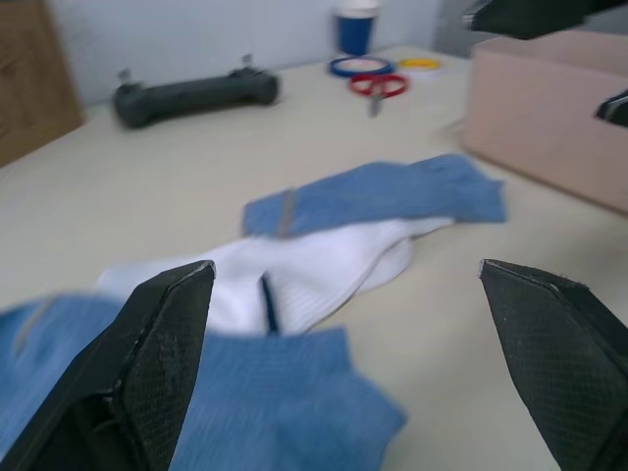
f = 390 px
**Question:** How far does the white sock @ (305, 276) lie from the point of view of this shot? Roughly is fine. Spell it out.
**Answer:** Twenty-four centimetres.

**Question:** does the spot at pixel (272, 283) sit further than 10 centimetres away from the lens
**Answer:** Yes.

**Question:** If I'm looking through this camera, how far away is the spot at pixel (227, 382)? Roughly is fine. Spell it out.
**Answer:** Eighteen centimetres.

